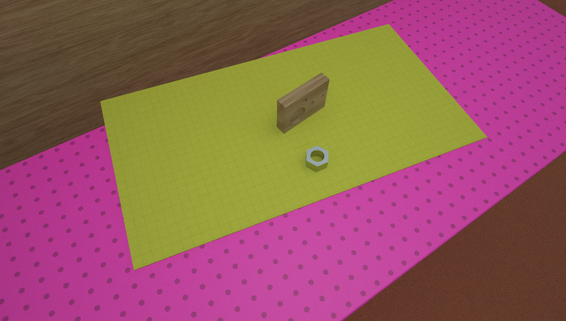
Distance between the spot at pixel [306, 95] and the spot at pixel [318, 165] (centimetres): 12.7 centimetres
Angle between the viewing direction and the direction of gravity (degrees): 32 degrees
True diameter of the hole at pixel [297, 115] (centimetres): 3.8 centimetres
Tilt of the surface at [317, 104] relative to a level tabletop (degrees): 90 degrees
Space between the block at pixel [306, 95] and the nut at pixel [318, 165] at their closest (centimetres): 6.4 centimetres
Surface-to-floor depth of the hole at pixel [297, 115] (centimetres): 0.6 centimetres
